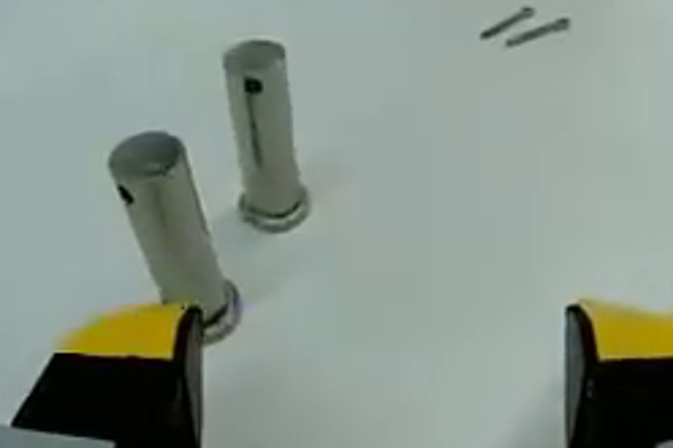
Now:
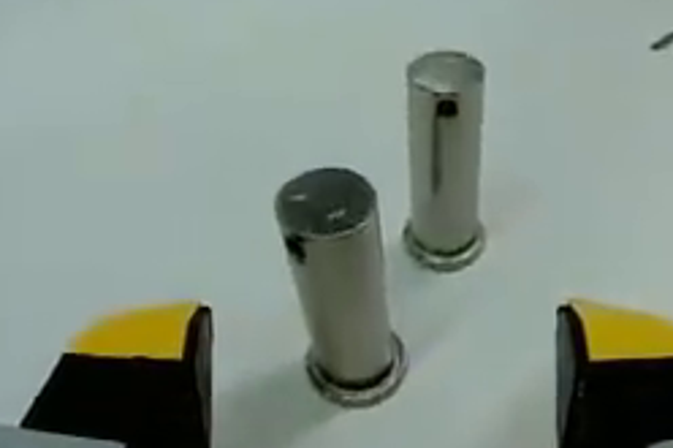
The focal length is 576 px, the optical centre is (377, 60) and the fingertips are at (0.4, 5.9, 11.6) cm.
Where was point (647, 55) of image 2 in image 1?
[479, 43]
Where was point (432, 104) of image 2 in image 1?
[242, 83]
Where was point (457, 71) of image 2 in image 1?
[261, 54]
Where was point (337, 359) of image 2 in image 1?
[175, 300]
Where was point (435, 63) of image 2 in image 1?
[245, 49]
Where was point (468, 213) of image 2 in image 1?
[289, 180]
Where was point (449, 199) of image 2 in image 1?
[270, 168]
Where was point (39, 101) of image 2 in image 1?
out of view
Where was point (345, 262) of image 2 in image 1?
[159, 206]
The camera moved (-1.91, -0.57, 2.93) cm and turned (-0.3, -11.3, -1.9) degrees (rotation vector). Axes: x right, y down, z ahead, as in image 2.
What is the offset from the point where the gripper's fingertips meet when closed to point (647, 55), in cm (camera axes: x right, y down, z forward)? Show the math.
Same point in image 1: (479, 43)
Lens distortion: too large to triangulate
Estimated depth ≈ 26.5 cm
Right of the camera ≈ 13.4 cm
Down from the camera ≈ -0.3 cm
Offset = (right, down, depth) − fingertips = (13.4, -0.3, 26.5) − (0.4, 5.9, 11.6) = (13.0, -6.2, 14.9) cm
Between the fingers? no
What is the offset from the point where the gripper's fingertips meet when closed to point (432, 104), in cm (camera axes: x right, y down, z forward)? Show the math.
Same point in image 1: (242, 83)
Lens distortion: small
Corrected for the turn = (242, 83) rotated by (0.3, 11.3, 1.9) degrees = (357, 77)
Disparity in x = 357 − 432 = -75 px
Pixels from centre = 357 − 377 = -20 px
Depth = (focal length × move right − pixels from centre × move ahead) / disparity = (576 × (-1.91) − (-20) × 2.93) / (-75) = (-1100.16 − (-58.6)) / (-75) = -1041.56 / (-75) = 13.9 cm
Right of the camera = (x − centre x) × depth / focal length = (432 − 377) × 13.9 / 576 = 1.3 cm
Down from the camera = (y − centre y) × depth / focal length = (104 − 60) × 13.9 / 576 = 1.1 cm
Offset = (right, down, depth) − fingertips = (1.3, 1.1, 13.9) − (0.4, 5.9, 11.6) = (0.9, -4.8, 2.3) cm
Between the fingers? no
